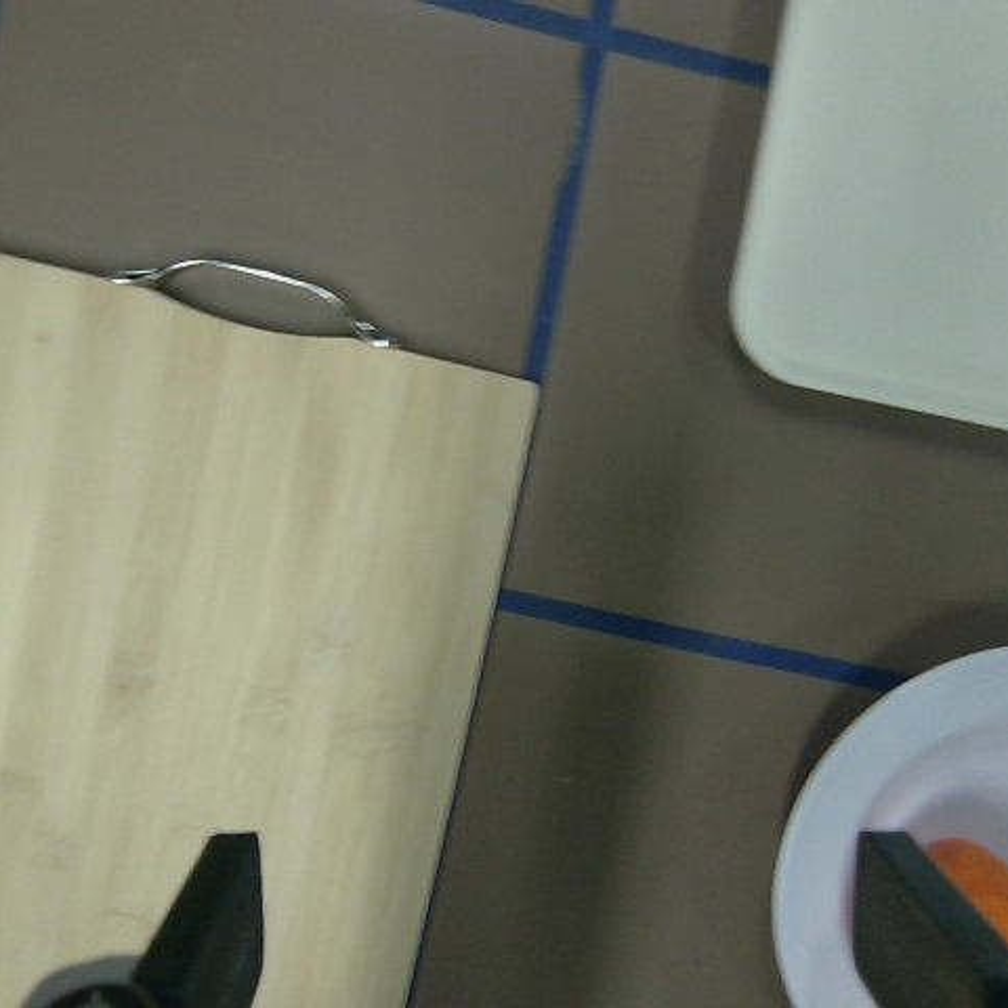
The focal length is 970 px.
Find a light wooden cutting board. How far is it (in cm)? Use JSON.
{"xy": [204, 547], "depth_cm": 40.9}
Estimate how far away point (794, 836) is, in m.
0.404
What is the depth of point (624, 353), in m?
0.413
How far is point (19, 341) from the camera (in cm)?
39.8
